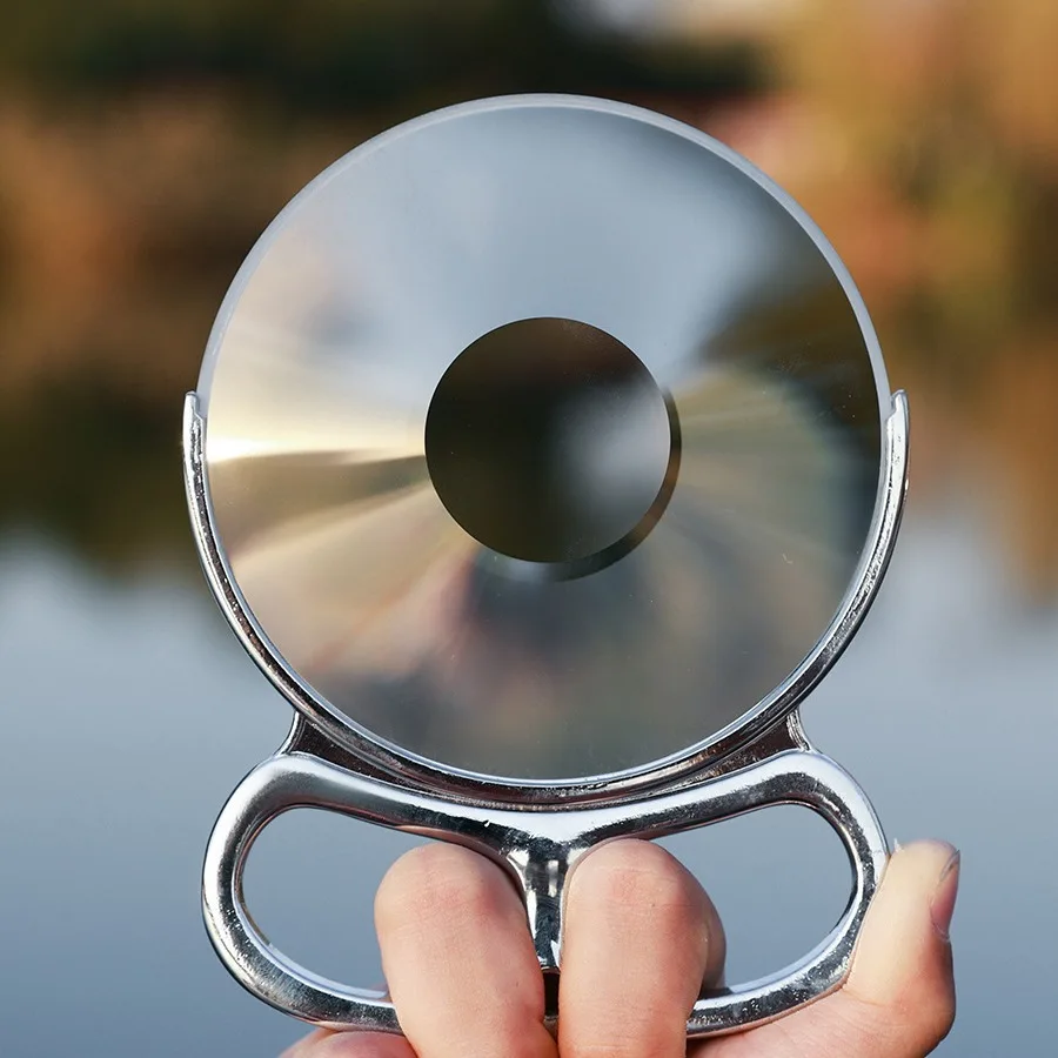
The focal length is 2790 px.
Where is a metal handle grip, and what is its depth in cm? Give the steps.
Position in the image: (527, 863)
Opposite edges: (202, 886), (884, 863)
Span in the image = √((884 − 202)² + (886 − 863)²) = 682 px
True span ≈ 7.6 cm
Distance from the camera = focal length × true span ÷ span in the image = 2790 × 7.6 ÷ 682 = 31.1 cm
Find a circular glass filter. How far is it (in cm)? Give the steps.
Position in the image: (542, 440)
Opposite edges: (509, 101), (575, 774)
Span in the image = √((575 − 509)² + (774 − 101)²) = 676 px
True span ≈ 7.4 cm
Distance from the camera = focal length × true span ÷ span in the image = 2790 × 7.4 ÷ 676 = 30.5 cm
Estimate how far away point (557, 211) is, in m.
0.306
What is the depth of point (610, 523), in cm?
30.8
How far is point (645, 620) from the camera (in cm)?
30.9
